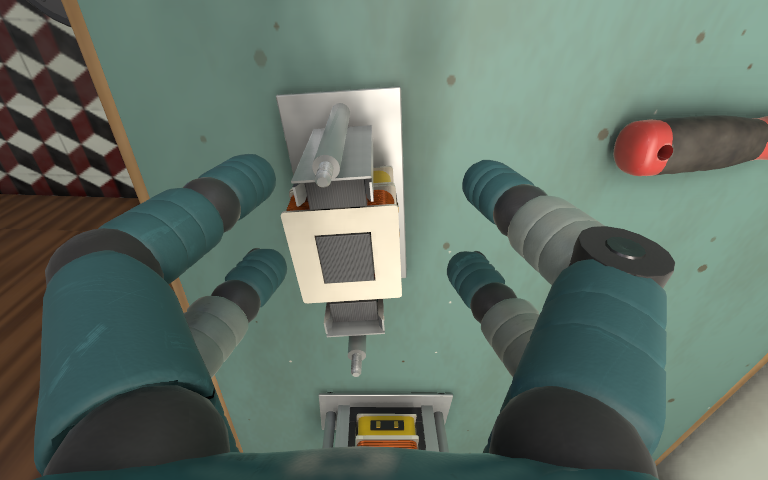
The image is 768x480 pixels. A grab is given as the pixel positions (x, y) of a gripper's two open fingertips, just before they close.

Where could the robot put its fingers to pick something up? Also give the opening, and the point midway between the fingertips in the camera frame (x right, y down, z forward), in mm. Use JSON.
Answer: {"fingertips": [[282, 231], [415, 223]], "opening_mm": 81, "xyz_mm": [-21, -8, 214]}

